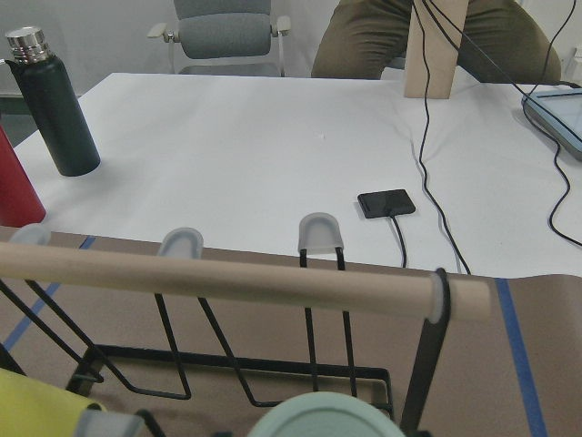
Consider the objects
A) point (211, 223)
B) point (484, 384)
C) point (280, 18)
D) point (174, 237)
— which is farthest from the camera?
point (280, 18)

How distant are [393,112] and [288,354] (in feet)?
2.12

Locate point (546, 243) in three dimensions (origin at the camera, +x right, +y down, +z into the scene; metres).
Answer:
(0.336, 0.031, 0.554)

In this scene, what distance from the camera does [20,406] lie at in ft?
0.53

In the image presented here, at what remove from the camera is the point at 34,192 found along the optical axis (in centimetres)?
61.2

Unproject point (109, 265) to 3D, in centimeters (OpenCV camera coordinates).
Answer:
(-6.8, 1.7, 15.8)

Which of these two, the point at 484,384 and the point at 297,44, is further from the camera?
the point at 297,44

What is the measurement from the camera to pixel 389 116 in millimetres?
837

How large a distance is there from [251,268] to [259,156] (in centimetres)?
60.5

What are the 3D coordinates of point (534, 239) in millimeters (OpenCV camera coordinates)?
(324, 26, 561)

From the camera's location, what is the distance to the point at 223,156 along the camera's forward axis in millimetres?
748

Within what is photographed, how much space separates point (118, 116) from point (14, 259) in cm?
79.9

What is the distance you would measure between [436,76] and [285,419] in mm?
844

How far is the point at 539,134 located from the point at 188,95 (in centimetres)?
71.8

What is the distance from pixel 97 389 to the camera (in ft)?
1.02

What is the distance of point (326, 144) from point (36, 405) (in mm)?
654

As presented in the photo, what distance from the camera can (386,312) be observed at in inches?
5.78

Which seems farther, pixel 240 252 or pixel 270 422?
pixel 240 252

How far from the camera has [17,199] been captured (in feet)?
1.92

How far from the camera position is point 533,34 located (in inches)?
39.35

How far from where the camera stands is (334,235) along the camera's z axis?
0.636 feet

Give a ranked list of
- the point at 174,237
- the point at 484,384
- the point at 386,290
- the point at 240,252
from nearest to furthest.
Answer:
the point at 386,290, the point at 174,237, the point at 484,384, the point at 240,252

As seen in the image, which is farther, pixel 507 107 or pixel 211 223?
pixel 507 107
